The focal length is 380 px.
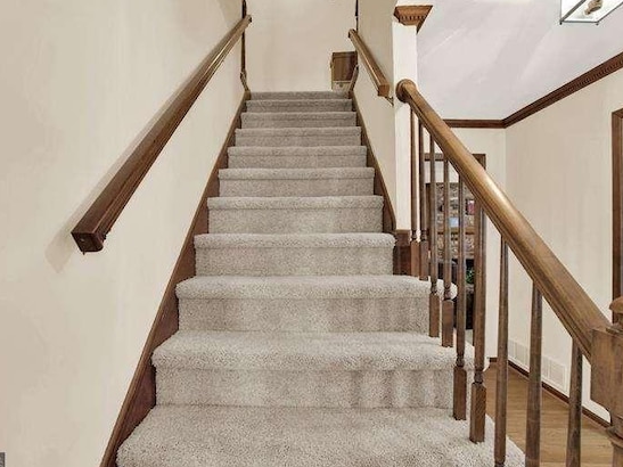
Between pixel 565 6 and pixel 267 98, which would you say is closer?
pixel 565 6

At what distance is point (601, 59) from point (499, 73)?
26.5 inches

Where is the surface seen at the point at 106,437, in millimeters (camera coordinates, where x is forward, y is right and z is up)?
(1059, -582, -580)

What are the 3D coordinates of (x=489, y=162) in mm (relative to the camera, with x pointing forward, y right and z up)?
(4338, 1988, 798)

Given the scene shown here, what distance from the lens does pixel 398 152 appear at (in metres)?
1.92

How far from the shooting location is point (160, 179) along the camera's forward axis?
145 cm

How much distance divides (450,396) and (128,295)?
3.74 feet

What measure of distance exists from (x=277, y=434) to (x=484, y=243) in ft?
2.76

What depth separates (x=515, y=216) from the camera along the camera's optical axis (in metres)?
0.96

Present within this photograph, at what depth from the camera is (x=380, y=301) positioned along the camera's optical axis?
159 centimetres

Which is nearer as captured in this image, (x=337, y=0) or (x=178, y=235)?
(x=178, y=235)

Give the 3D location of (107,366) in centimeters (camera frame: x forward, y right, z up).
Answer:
(108, -59, -38)

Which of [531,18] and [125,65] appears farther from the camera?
[531,18]

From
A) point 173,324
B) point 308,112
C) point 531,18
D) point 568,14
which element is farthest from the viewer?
point 308,112

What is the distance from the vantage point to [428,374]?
133cm

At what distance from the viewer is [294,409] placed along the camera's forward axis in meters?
1.31

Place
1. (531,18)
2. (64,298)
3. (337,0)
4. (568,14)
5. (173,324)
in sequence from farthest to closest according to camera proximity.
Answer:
1. (337,0)
2. (531,18)
3. (568,14)
4. (173,324)
5. (64,298)

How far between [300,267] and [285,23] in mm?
3970

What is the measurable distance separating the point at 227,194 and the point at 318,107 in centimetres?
148

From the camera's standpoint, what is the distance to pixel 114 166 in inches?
43.5

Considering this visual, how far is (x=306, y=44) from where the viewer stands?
4.74 metres

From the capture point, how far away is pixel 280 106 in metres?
3.36

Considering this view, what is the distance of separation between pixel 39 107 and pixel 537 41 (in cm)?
293
